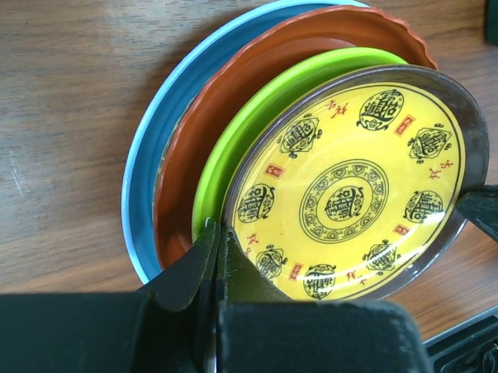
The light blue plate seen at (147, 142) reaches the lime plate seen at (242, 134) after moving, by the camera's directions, 4 cm right, 0 cm up and 1 cm back.
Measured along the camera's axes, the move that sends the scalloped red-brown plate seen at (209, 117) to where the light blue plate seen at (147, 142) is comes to 3 cm left, 1 cm down and 1 cm forward.
